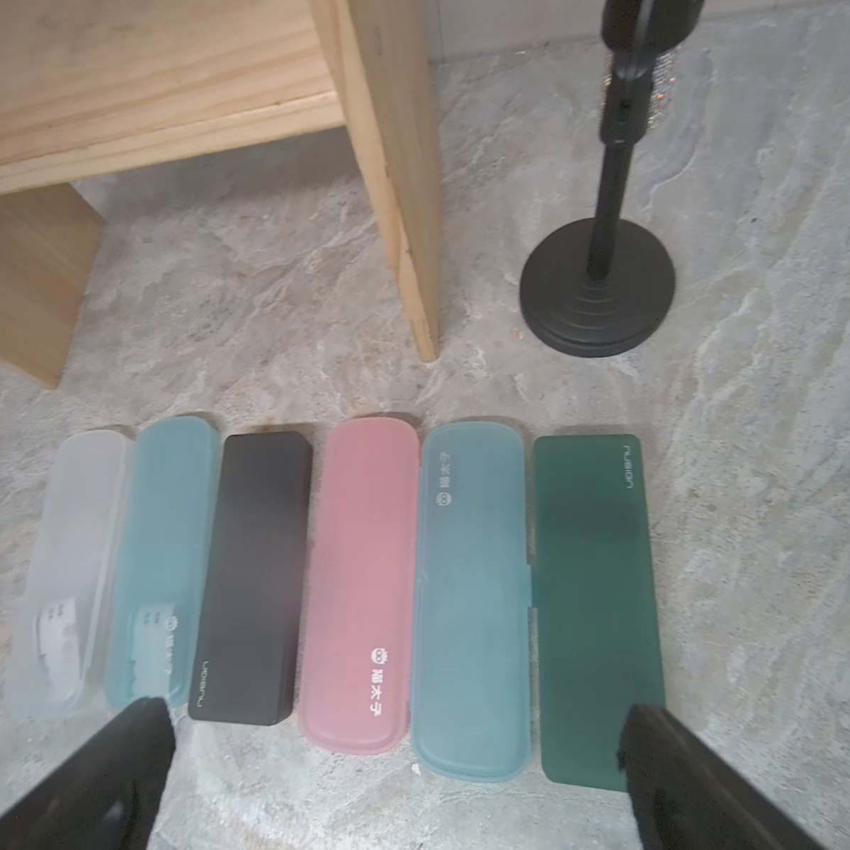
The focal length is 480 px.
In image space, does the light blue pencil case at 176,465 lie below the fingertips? No.
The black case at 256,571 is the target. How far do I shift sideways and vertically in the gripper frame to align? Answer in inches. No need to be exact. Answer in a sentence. The alignment correction needed for the black case at 256,571 in gripper coordinates is 4 inches left and 6 inches down.
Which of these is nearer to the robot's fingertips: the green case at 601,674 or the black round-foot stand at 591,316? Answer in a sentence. The jaws are nearer to one of the green case at 601,674 and the black round-foot stand at 591,316, namely the green case.
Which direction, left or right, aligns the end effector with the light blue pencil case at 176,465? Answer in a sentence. Aligning the TCP with the light blue pencil case at 176,465 requires a shift to the left.
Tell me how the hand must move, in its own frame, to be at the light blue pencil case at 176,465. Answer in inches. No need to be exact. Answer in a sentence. Measured from the fingertips in gripper coordinates, the light blue pencil case at 176,465 lies 8 inches left, 4 inches down and 12 inches forward.
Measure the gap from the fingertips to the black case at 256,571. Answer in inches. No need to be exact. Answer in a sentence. The distance from the fingertips to the black case at 256,571 is 11 inches.
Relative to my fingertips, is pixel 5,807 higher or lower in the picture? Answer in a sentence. In the picture, pixel 5,807 appears lower than the fingertips.
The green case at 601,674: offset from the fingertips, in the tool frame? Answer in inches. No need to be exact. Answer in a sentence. Using the gripper's own axes, the move from the fingertips to the green case at 601,674 is 5 inches right, 6 inches down and 5 inches forward.
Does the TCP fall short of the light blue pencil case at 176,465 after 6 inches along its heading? Yes
